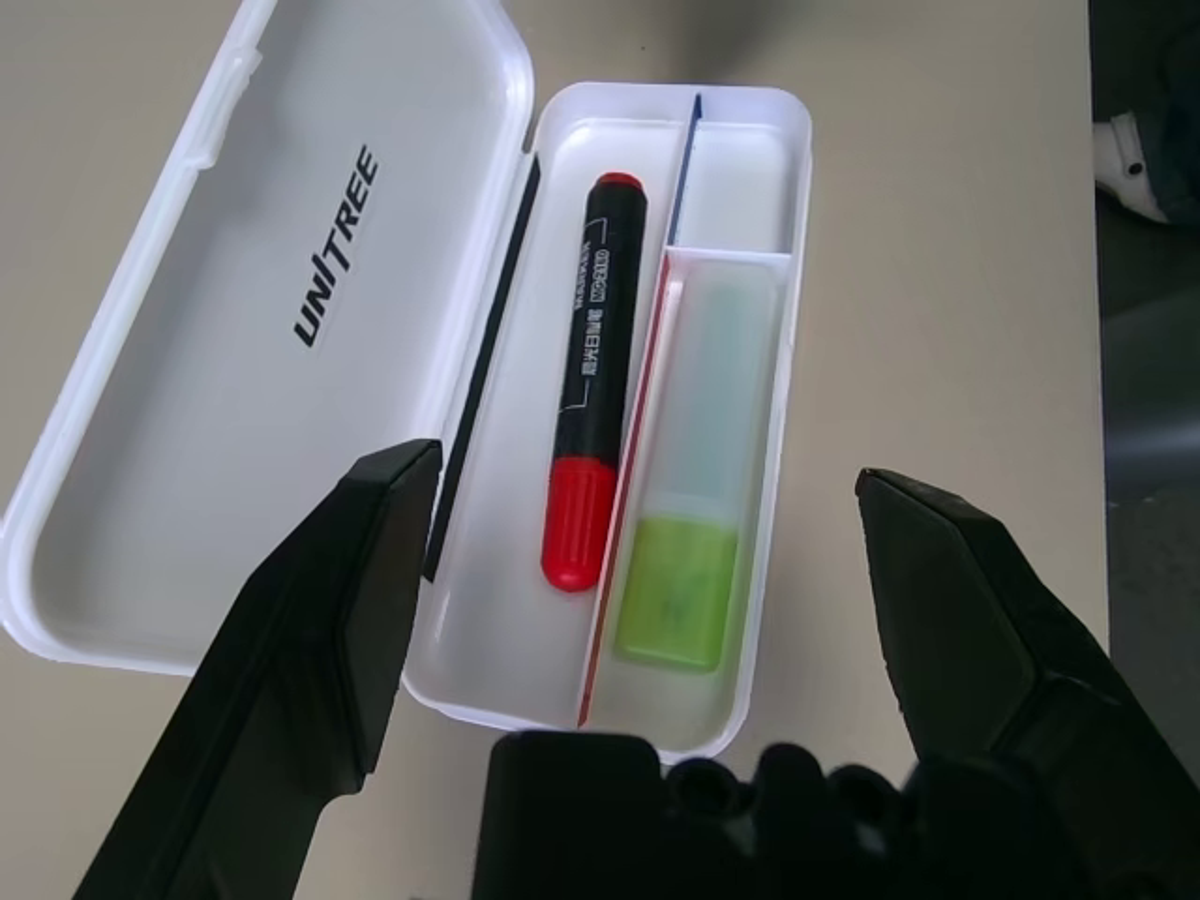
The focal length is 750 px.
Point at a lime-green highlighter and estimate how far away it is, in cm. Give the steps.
Position in the image: (694, 525)
Opposite edges: (649, 454), (758, 473)
Size in pixels = √((758 - 649)² + (473 - 454)²) = 111 px
True size ≈ 2.9 cm
Depth = focal length × true size / size in pixels = 750 × 2.9 / 111 = 19.6 cm
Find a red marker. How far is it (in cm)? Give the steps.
Position in the image: (589, 407)
Opposite edges: (564, 378), (626, 385)
Size in pixels = √((626 - 564)² + (385 - 378)²) = 62 px
True size ≈ 1.7 cm
Depth = focal length × true size / size in pixels = 750 × 1.7 / 62 = 20.6 cm
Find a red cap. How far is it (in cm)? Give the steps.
Position in the image: (582, 497)
Opposite edges: (570, 591), (586, 457)
Size in pixels = √((586 - 570)² + (591 - 457)²) = 135 px
True size ≈ 3.5 cm
Depth = focal length × true size / size in pixels = 750 × 3.5 / 135 = 19.4 cm
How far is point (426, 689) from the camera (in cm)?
18.4
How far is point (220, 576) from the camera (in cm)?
14.8
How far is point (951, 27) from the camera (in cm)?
24.0
